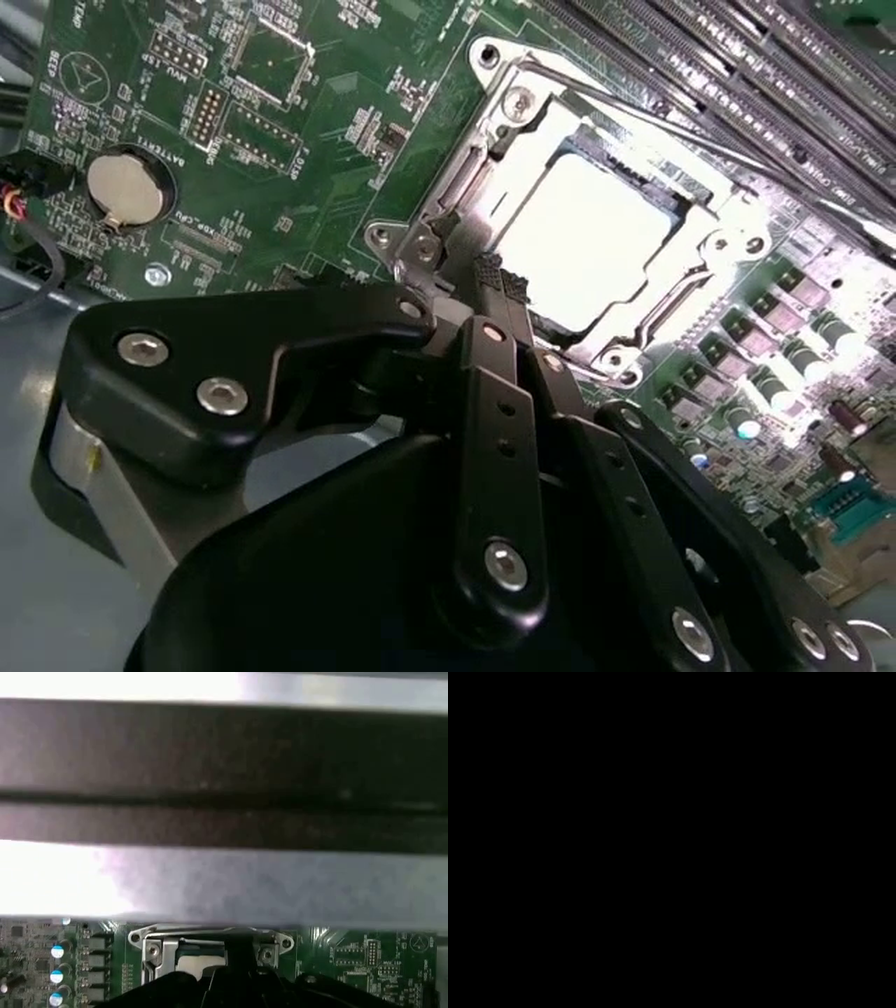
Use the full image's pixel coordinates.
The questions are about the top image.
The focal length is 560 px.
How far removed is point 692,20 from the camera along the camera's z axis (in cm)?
13.0

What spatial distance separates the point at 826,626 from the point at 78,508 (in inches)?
4.32

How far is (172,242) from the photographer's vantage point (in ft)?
0.536

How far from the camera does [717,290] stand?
168 millimetres

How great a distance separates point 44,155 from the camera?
15.1 centimetres

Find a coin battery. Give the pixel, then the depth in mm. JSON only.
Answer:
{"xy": [123, 186], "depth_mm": 148}

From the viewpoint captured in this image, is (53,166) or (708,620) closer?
(708,620)

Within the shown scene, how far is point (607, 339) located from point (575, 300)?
1.9 cm

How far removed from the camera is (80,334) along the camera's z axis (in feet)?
0.229

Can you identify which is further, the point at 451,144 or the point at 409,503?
the point at 451,144

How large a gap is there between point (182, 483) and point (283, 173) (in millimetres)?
105

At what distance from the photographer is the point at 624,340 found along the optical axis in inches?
6.87

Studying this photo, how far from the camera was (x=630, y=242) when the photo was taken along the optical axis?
154mm

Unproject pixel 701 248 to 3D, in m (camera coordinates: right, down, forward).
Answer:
(0.073, -0.024, 0.157)

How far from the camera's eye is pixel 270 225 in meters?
0.160

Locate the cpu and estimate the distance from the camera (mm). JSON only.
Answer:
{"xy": [588, 238], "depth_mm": 153}

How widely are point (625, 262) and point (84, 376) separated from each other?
13.3 cm

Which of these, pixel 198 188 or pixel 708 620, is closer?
pixel 708 620

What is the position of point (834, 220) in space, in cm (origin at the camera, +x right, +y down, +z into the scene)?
(10.9, -3.2, 15.4)
